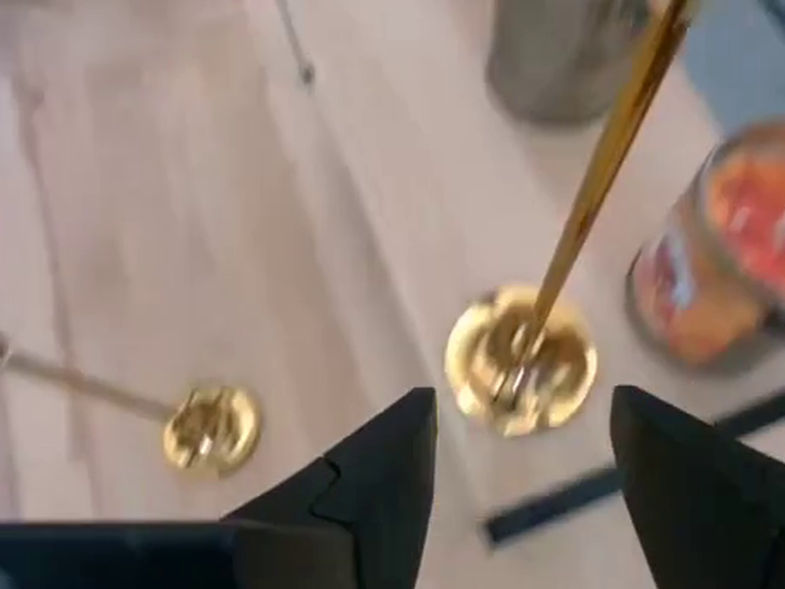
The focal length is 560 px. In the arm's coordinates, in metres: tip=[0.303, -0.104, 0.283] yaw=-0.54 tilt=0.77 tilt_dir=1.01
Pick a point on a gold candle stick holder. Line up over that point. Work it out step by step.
Gold candle stick holder: pixel (212, 424)
Where the gripper would land: (487, 487)
Gap right in the picture ≈ -0.184 m
Gap up in the picture ≈ 0.056 m
Picture right, in the arm's axes = (cos(yaw), sin(yaw)) = (cos(-0.54), sin(-0.54)) = (0.858, -0.514)
Picture up, in the arm's axes = (-sin(yaw), cos(yaw)) = (0.514, 0.858)
Move = gap right × picture right + gap up × picture up = -0.184 × (0.858, -0.514) + 0.056 × (0.514, 0.858) = (-0.129, 0.143) m
Target = tip + move = (0.303, -0.104) + (-0.129, 0.143) = (0.174, 0.039) m
Length of the move = √((-0.129)² + 0.143²) = 0.193 m
Lined up already (within 0.02 m)? 0.193 ≥ 0.02, so no
